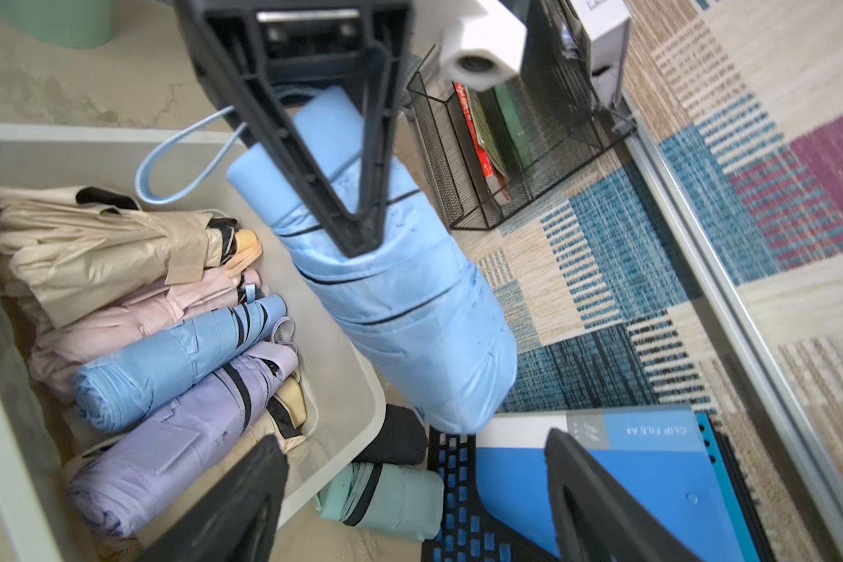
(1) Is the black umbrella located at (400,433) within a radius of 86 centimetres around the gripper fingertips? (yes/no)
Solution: Yes
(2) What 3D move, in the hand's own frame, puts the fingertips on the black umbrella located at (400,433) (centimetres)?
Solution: Left by 2.4 centimetres / down by 28.4 centimetres / forward by 23.1 centimetres
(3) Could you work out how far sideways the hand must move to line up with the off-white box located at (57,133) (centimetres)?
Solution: Left by 24.4 centimetres
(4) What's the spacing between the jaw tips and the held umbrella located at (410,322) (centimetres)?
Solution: 5.7 centimetres
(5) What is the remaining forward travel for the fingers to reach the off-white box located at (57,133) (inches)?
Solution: 6.7 inches
